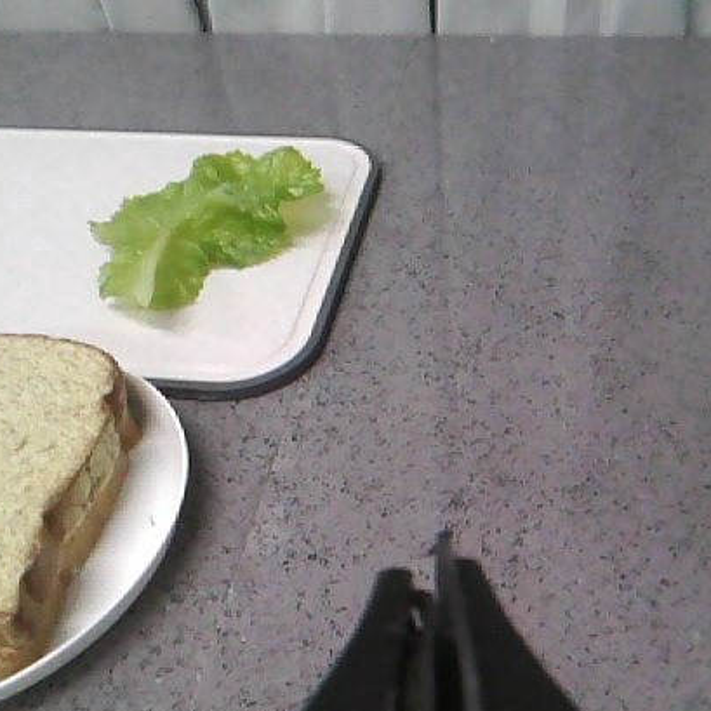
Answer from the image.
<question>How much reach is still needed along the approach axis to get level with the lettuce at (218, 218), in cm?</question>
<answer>38.3 cm.</answer>
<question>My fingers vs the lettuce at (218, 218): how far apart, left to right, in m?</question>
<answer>Roughly 0.115 m left.</answer>
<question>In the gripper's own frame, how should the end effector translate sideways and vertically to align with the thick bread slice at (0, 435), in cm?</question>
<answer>Go 16.9 cm left and 6.3 cm down.</answer>
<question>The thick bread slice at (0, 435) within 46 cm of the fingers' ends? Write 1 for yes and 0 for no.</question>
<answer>1</answer>
